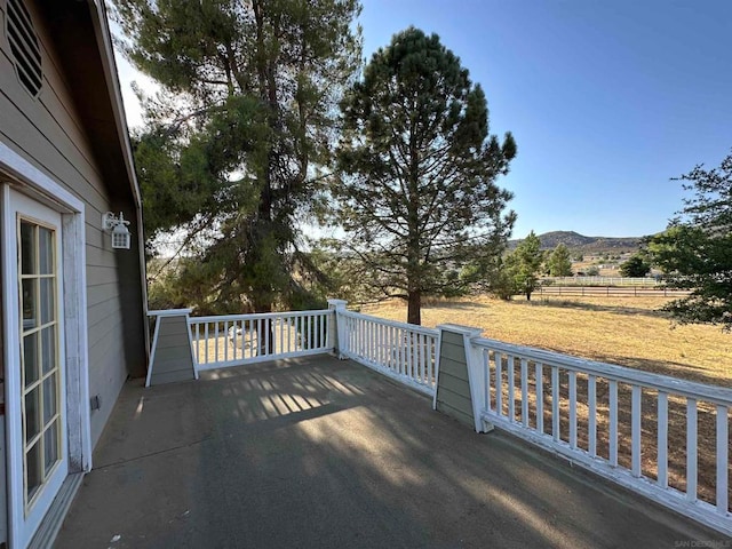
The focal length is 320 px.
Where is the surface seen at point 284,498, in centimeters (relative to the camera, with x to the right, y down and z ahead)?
(-50, 136, 196)

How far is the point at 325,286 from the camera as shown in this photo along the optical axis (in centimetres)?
722

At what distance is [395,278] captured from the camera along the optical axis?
7.50 metres

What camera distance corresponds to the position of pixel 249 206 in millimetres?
5750

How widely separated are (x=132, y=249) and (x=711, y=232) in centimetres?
861

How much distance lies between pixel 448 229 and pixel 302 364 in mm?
4370

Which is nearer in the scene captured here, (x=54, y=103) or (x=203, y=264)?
(x=54, y=103)

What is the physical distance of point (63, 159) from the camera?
2109 mm

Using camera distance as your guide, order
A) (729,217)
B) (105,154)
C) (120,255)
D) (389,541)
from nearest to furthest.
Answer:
(389,541)
(105,154)
(120,255)
(729,217)

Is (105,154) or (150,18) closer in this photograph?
(105,154)

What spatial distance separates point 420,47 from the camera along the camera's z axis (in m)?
6.64

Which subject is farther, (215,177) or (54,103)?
(215,177)

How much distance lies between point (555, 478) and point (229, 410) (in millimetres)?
2867

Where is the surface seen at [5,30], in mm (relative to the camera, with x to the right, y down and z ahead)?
(-1500, -1015, 1340)

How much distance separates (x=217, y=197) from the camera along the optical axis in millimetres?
5711

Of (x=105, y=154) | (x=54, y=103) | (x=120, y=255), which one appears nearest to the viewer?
(x=54, y=103)

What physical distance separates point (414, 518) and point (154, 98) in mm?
7444

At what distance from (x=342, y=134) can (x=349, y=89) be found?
3.05 feet

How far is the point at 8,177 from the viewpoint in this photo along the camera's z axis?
132 cm

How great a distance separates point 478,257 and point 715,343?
8505mm

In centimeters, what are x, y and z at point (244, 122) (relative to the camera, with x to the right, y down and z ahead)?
(-213, -265, 563)

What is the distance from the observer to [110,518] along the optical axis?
1.79 meters

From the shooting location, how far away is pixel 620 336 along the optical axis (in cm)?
1029
